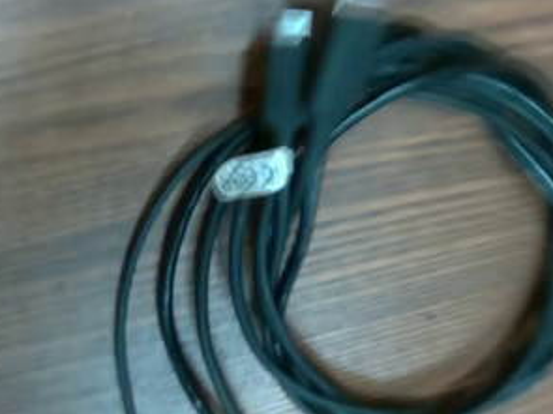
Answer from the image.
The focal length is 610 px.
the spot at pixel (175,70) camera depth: 6.9 inches.
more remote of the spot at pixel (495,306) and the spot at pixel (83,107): The spot at pixel (495,306).
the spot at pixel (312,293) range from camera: 8.0 inches.
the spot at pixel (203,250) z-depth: 7.4 inches.
